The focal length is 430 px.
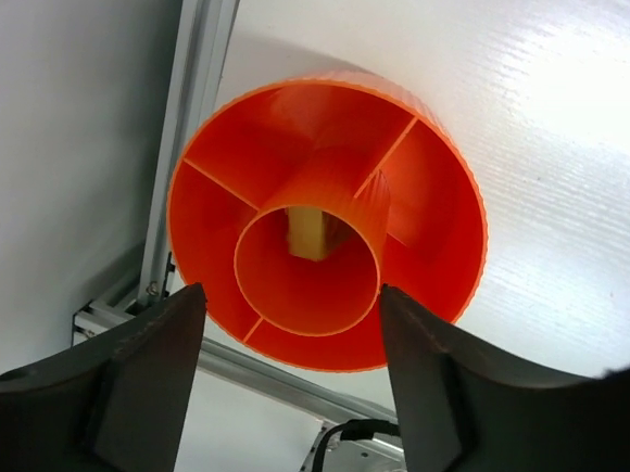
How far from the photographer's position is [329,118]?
9.97 inches

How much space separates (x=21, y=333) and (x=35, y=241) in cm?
8.4

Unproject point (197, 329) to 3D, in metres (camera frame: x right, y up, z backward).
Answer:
(-0.039, -0.031, -0.138)

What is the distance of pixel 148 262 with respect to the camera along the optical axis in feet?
1.289

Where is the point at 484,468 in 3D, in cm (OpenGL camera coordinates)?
(2.6, -3.6, -6.5)

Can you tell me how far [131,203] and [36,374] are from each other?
360 mm

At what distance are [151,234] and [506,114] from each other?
0.297 m

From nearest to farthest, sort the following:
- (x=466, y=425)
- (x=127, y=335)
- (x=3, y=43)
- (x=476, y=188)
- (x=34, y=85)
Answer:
(x=466, y=425), (x=127, y=335), (x=476, y=188), (x=3, y=43), (x=34, y=85)

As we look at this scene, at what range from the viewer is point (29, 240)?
297 mm

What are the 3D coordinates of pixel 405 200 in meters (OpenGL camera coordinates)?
(0.053, 0.021, -0.249)

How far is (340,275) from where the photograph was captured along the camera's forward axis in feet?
0.696

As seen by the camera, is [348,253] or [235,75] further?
[235,75]

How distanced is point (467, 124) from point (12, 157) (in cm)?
27.3

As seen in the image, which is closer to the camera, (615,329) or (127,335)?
(127,335)

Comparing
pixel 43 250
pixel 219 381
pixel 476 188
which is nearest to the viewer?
pixel 476 188

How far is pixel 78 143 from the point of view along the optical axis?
0.305 meters

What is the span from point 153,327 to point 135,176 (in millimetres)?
326

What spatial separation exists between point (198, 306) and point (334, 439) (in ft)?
0.834

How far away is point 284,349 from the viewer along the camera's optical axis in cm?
22.9

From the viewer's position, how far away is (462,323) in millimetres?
304

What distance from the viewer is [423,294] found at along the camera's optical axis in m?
0.215

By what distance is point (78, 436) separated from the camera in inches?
2.67

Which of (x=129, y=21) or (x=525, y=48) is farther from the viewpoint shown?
(x=129, y=21)
